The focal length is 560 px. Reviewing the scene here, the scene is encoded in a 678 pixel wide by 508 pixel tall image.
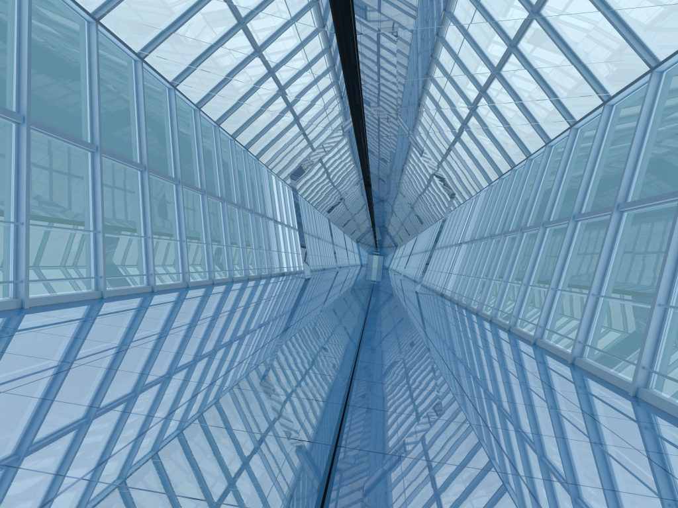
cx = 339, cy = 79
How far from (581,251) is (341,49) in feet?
70.8

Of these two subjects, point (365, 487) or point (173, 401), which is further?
point (173, 401)

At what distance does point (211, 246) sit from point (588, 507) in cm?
1273

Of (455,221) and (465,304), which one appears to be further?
(455,221)

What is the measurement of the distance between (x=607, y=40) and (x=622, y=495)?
5.74 metres

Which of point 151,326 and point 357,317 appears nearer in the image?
point 151,326

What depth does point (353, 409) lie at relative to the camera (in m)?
3.96

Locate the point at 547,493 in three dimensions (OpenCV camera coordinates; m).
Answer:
(1.06, 2.10, 2.85)

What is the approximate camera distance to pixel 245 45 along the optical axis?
27.6ft

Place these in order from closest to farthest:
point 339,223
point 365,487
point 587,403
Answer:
point 365,487, point 587,403, point 339,223

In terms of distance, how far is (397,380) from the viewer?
17.0 feet

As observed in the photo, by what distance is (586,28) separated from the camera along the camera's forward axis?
707 centimetres

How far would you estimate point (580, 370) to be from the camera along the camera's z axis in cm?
721

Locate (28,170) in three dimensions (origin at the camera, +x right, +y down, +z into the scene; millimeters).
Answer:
(-3936, 1162, 7112)

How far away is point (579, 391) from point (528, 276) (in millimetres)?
6409

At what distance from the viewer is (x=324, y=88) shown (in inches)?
365

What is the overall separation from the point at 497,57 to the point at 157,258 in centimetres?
2499

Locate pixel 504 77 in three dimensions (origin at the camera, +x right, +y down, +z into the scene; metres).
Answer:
(2.60, -0.03, 8.80)

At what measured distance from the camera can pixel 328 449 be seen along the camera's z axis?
3.08 m

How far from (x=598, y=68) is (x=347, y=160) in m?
8.40

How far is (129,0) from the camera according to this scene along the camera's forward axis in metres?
8.18

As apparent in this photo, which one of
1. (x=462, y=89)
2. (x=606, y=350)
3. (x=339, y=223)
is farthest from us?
(x=339, y=223)

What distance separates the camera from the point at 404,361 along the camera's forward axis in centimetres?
622
